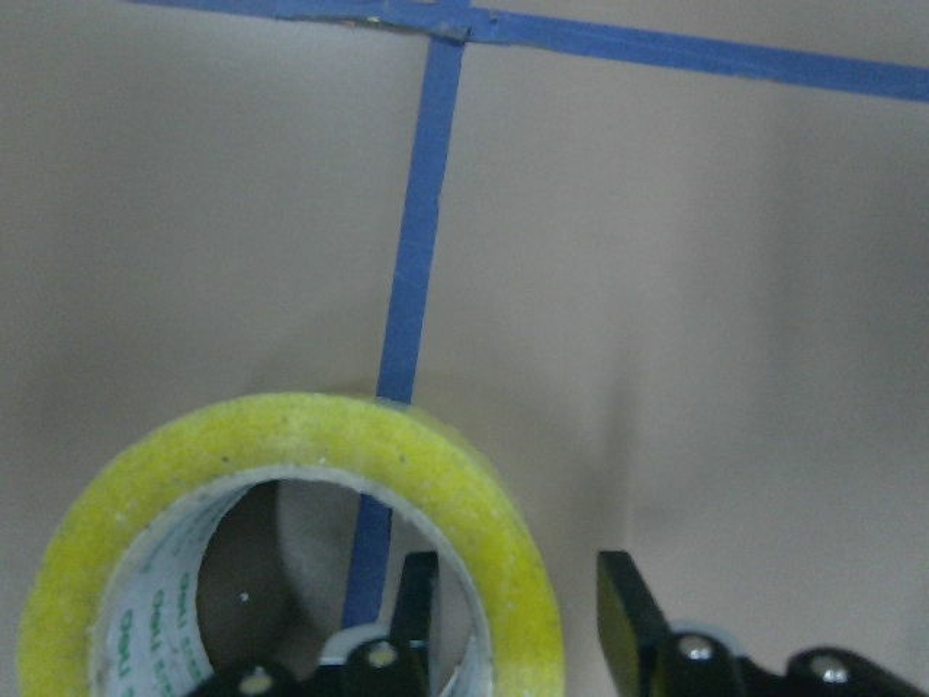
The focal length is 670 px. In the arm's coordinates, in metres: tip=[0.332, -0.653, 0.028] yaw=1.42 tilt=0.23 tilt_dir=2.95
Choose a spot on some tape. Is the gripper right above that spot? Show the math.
Tape: at (108, 630)
Where the gripper would land: (517, 593)
Offset right in the picture ≈ -0.086 m
Offset up in the picture ≈ -0.001 m
Picture right, in the arm's axes = (cos(yaw), sin(yaw)) = (cos(1.42), sin(1.42)) = (0.150, 0.989)
Picture up, in the arm's axes = (-sin(yaw), cos(yaw)) = (-0.989, 0.150)
Move = offset right × picture right + offset up × picture up = -0.086 × (0.150, 0.989) + (-0.001) × (-0.989, 0.150) = (-0.012, -0.085) m
Goal = tip + move = (0.332, -0.653) + (-0.012, -0.085) = (0.320, -0.738) m
Length of the move = √((-0.012)² + (-0.085)²) = 0.086 m
Lined up (within 0.02 m)? 0.086 ≥ 0.02, so no
